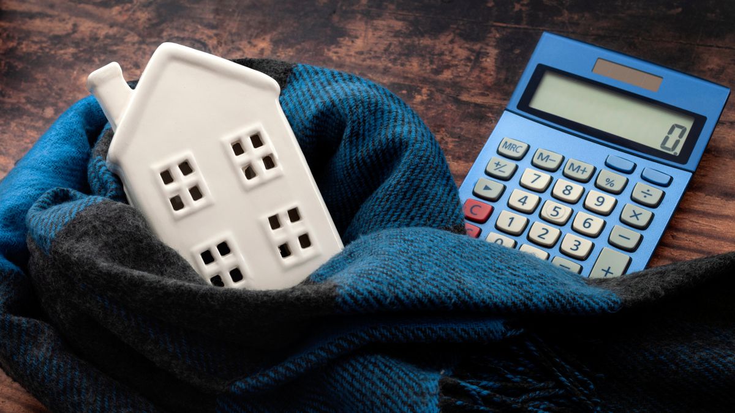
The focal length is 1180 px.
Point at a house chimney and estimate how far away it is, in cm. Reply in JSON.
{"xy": [110, 92], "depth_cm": 50.1}
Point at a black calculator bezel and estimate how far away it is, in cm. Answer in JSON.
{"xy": [609, 135], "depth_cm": 61.1}
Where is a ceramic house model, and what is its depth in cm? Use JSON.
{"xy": [215, 169], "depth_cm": 50.0}
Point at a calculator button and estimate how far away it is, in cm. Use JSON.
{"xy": [610, 264], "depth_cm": 56.6}
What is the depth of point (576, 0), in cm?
68.9
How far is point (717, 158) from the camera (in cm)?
62.4
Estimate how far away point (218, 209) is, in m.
0.500
